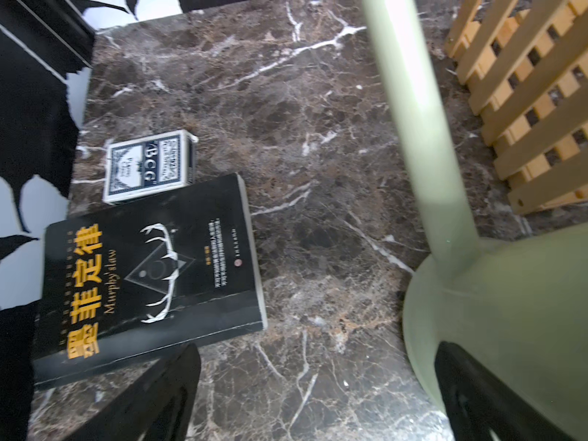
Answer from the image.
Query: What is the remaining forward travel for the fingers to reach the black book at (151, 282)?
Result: Something like 4.7 inches.
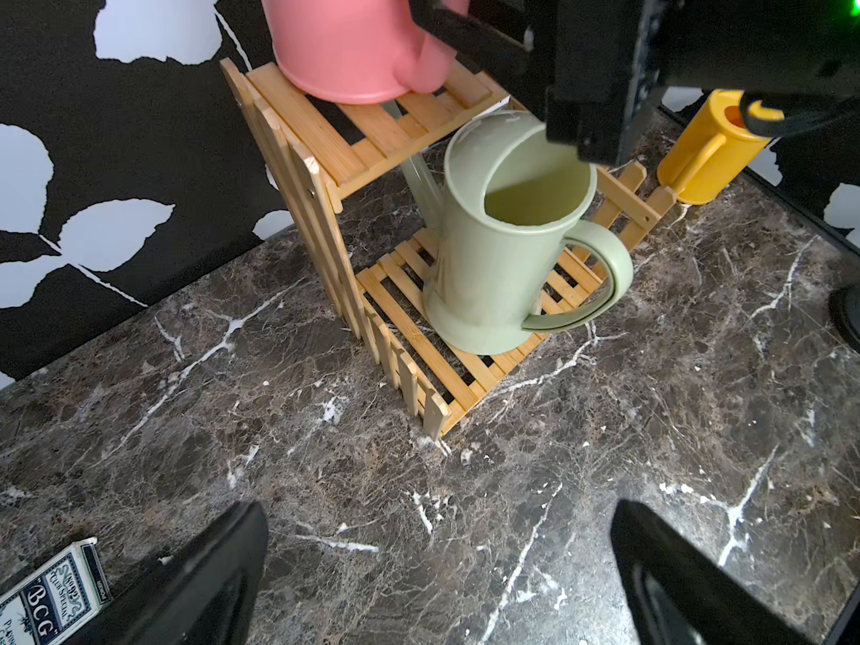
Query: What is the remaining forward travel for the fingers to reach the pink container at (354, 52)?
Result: Something like 5.6 inches.
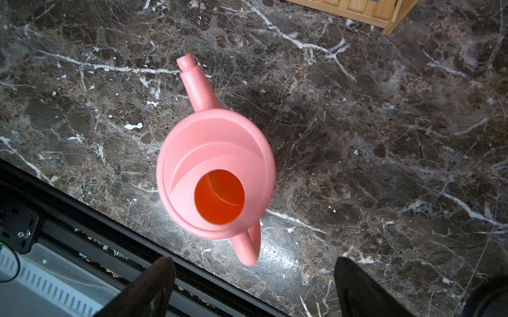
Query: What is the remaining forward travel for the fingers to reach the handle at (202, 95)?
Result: Something like 4.1 inches.
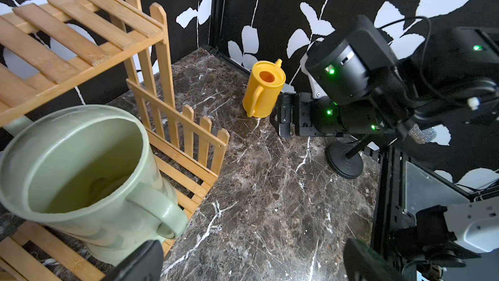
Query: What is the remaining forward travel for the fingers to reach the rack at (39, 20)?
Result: Something like 5.7 inches.
